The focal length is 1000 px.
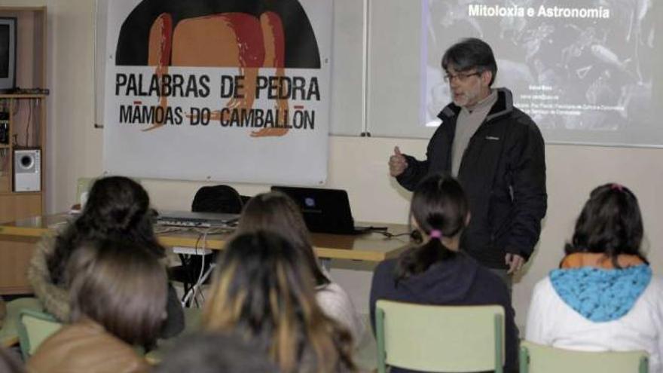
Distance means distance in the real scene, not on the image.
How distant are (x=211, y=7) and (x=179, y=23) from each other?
10.0 inches

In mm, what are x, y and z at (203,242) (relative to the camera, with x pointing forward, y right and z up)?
(4430, -569, -247)

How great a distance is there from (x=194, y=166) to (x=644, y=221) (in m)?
2.89

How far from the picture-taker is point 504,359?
3.16 meters

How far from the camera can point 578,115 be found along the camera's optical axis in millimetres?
5773

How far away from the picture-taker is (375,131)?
6.23 meters

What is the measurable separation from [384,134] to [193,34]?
4.86 ft

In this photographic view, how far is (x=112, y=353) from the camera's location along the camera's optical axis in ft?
7.07

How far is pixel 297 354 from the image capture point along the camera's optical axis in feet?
6.31

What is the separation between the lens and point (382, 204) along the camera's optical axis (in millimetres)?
6297

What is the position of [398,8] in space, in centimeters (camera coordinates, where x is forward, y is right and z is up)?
(610, 41, 108)

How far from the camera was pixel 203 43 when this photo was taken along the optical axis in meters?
6.60

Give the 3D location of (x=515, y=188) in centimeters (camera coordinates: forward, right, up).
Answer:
(427, 79, -1)

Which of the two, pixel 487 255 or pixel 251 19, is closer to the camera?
pixel 487 255

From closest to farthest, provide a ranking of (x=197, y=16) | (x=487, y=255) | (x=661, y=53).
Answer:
(x=487, y=255), (x=661, y=53), (x=197, y=16)

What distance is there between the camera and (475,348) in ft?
9.86

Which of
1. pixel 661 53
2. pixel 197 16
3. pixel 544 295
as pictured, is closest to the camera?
pixel 544 295

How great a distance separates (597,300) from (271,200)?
39.5 inches

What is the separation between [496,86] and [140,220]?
2.95m

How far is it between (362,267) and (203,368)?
17.2 ft

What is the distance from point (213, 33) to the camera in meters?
6.57

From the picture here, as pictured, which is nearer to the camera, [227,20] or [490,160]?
[490,160]

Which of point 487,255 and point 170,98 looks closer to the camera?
point 487,255
